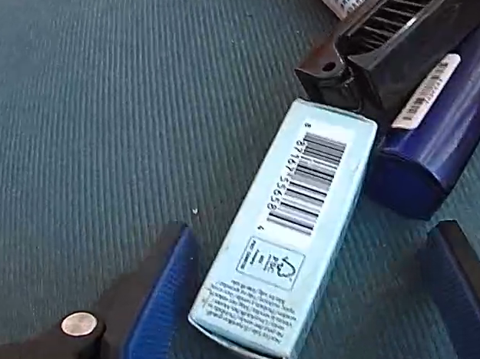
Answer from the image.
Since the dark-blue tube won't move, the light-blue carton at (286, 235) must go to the right in the image to meet it.
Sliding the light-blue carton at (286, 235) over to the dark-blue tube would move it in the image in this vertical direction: up.
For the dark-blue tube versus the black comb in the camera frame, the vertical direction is down.
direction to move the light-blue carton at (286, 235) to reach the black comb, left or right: right
